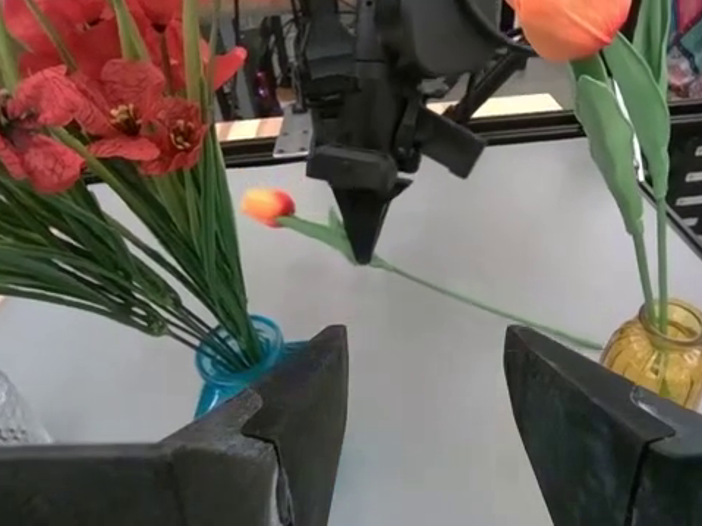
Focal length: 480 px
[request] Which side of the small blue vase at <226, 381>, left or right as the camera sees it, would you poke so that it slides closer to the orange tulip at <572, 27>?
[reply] left
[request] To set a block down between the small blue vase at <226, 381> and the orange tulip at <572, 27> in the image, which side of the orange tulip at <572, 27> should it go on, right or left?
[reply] left
